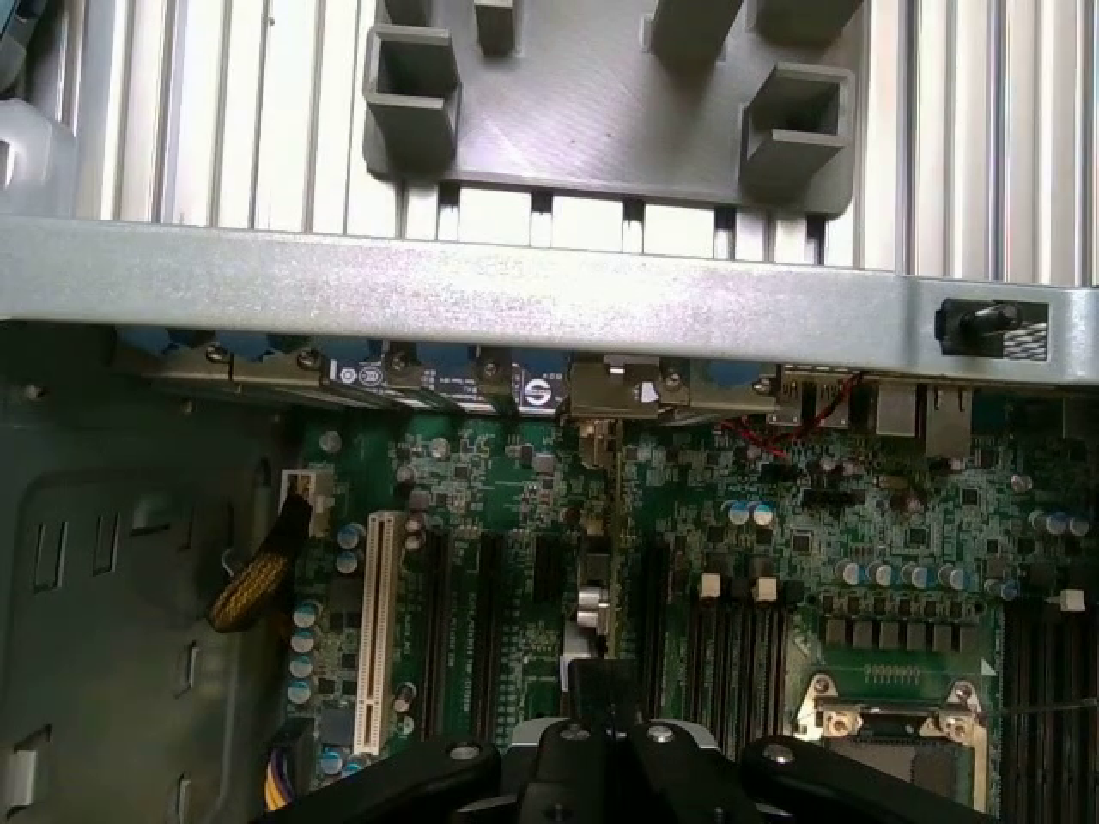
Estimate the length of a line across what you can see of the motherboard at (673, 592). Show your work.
Physical size ≈ 29.3 cm
Edges: (295, 577), (1085, 609)
Size in pixels = √((1085 − 295)² + (609 − 577)²) = 791 px
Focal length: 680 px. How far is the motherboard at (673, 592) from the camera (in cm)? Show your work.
Depth = focal length × physical size / size in pixels = 680 × 29.3 / 791 = 25.2 cm
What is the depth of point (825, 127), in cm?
25.9
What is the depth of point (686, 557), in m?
0.26
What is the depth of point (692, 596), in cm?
25.8
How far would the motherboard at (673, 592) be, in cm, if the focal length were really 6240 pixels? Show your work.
Depth = focal length × physical size / size in pixels = 6240 × 29.3 / 791 = 231.1 cm
